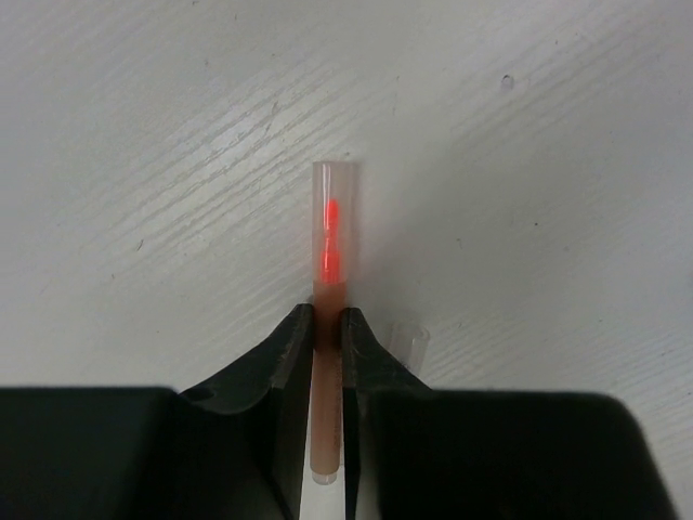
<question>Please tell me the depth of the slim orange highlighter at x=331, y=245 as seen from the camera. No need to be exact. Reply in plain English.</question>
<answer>Looking through the camera, the slim orange highlighter at x=331, y=245 is about 14 centimetres away.</answer>
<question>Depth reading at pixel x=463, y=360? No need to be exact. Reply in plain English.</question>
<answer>From where the picture was taken, pixel x=463, y=360 is about 15 centimetres away.</answer>
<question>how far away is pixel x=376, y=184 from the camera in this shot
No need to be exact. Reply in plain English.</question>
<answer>Pixel x=376, y=184 appears at a camera distance of 13 centimetres.</answer>
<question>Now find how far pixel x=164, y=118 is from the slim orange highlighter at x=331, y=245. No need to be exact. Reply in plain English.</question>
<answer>Between the slim orange highlighter at x=331, y=245 and pixel x=164, y=118, the distance is 7 centimetres.</answer>
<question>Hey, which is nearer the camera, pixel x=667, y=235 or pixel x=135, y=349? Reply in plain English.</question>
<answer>Between pixel x=667, y=235 and pixel x=135, y=349, the lens is nearest to pixel x=667, y=235.</answer>
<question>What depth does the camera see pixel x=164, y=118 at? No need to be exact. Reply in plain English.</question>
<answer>Pixel x=164, y=118 sits 13 centimetres from the camera.</answer>
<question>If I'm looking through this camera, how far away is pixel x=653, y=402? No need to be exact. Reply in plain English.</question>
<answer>Looking through the camera, pixel x=653, y=402 is about 15 centimetres away.</answer>
